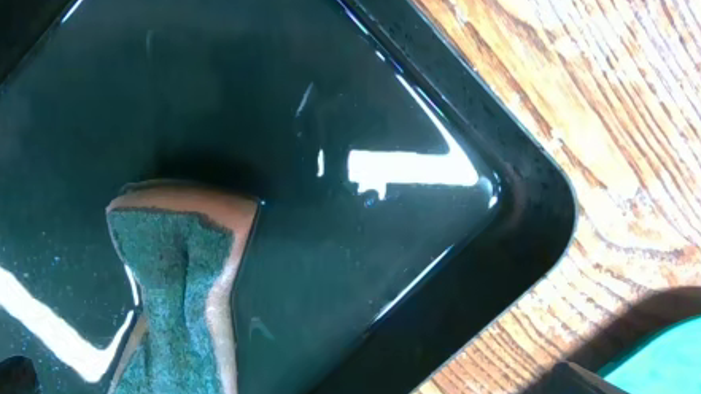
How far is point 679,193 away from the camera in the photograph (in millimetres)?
231

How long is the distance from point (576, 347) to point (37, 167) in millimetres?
240

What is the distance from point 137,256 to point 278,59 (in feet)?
0.282

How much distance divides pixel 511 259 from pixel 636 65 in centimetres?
9.2

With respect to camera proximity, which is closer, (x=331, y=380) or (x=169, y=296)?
(x=169, y=296)

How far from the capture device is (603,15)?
206 mm

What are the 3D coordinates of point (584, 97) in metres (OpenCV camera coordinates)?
(0.091, -0.039, 0.213)

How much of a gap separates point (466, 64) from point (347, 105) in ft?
0.167

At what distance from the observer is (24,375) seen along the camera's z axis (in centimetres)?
8.4

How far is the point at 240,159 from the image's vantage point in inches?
7.61

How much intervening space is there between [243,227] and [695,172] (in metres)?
0.188

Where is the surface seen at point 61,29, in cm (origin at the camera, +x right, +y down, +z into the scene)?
(-10.1, -5.9, 17.1)

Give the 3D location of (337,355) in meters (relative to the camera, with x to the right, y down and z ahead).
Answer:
(-0.006, 0.068, 0.221)

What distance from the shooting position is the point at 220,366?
0.616 feet

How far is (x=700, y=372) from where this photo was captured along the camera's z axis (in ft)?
0.830

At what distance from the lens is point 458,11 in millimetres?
197

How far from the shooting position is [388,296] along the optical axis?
0.218 metres

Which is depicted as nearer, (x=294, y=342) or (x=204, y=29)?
(x=204, y=29)

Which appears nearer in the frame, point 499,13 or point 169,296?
point 169,296

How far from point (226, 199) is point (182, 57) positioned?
0.175ft

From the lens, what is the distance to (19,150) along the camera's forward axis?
0.178 m
